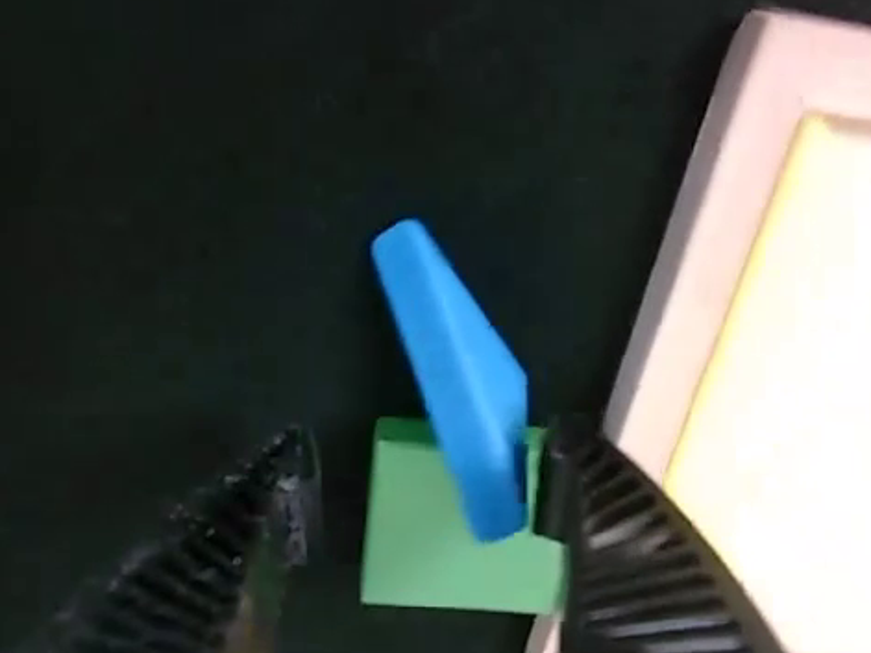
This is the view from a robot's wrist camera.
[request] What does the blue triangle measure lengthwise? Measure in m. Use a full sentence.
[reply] In the real world, the longest dimension of the blue triangle is about 0.048m.
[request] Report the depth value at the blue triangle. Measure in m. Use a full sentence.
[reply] The blue triangle sits 0.121m from the camera.
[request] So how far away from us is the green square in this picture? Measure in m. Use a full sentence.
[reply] The depth of the green square is 0.143m.
